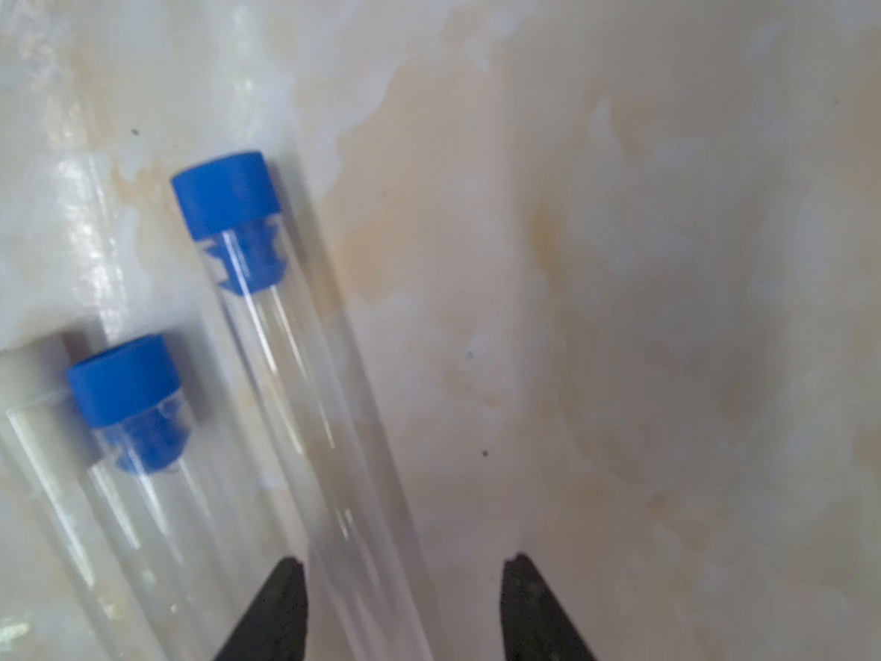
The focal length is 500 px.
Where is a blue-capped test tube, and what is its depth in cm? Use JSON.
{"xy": [228, 200], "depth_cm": 8.0}
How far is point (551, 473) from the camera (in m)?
0.11
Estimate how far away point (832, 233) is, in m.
0.11
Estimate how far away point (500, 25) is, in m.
0.09
